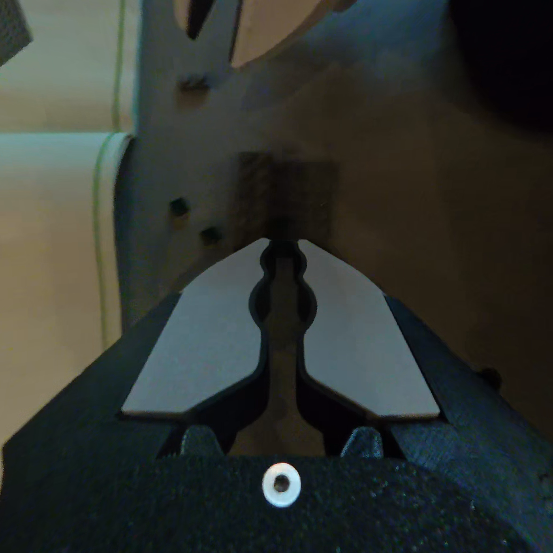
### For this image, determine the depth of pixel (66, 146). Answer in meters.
Approximately 0.156 m

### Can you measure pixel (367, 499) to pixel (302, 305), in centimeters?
Approximately 6.0 cm

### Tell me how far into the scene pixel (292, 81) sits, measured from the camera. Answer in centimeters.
Approximately 17.4 cm

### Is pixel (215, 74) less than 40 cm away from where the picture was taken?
Yes

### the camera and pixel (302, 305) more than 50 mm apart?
Yes

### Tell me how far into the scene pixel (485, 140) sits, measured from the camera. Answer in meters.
Approximately 0.171 m

